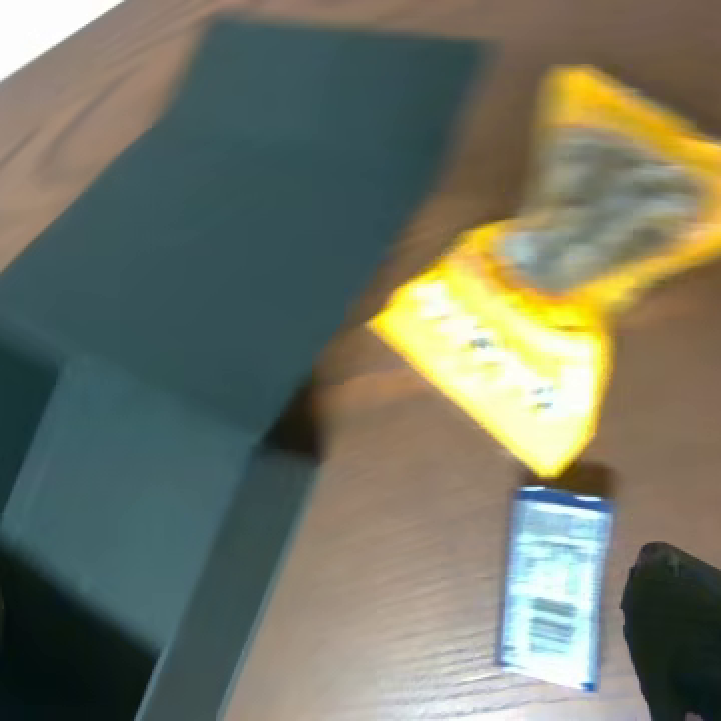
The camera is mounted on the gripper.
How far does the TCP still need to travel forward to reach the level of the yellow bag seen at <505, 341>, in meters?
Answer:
0.187 m.
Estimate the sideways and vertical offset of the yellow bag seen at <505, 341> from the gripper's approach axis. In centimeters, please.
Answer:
Right 8.5 cm, then down 3.9 cm.
